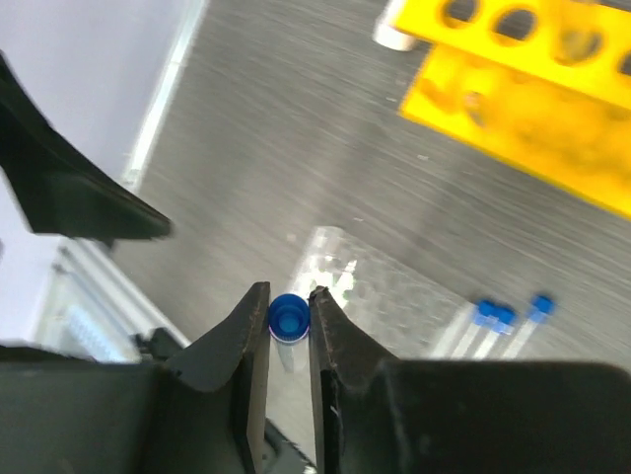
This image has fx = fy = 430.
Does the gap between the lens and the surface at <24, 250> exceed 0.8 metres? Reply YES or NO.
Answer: NO
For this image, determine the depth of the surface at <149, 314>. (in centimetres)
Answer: 49.8
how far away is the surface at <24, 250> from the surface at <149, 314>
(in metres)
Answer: 0.207
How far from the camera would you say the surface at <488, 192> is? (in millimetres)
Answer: 319
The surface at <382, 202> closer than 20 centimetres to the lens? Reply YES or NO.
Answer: NO
